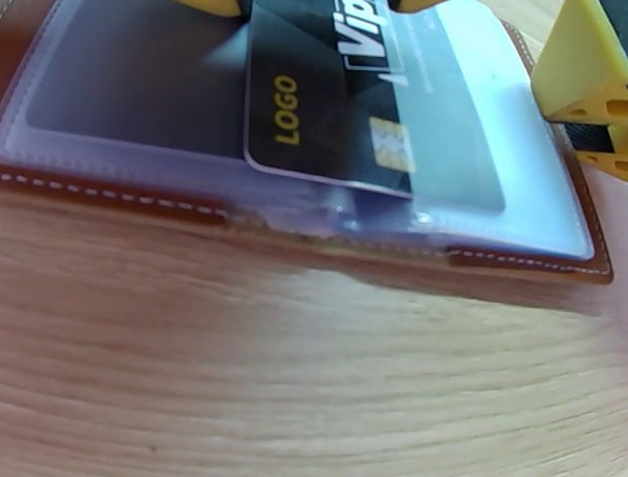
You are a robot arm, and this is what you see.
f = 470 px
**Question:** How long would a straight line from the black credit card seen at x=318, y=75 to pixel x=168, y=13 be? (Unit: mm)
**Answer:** 34 millimetres.

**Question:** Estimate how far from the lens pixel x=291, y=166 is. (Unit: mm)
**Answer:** 76 millimetres.

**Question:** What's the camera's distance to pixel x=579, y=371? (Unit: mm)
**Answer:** 95 millimetres.

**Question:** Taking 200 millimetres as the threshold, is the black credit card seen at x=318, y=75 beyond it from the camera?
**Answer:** No.

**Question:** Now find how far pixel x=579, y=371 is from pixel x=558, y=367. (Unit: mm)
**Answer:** 9 millimetres.

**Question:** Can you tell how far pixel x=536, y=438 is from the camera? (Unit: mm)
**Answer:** 81 millimetres.

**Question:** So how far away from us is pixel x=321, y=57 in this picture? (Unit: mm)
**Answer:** 89 millimetres.

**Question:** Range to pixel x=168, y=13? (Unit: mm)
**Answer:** 82 millimetres.

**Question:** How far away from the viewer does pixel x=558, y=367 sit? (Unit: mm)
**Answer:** 92 millimetres.

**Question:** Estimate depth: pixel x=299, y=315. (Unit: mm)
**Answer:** 74 millimetres.

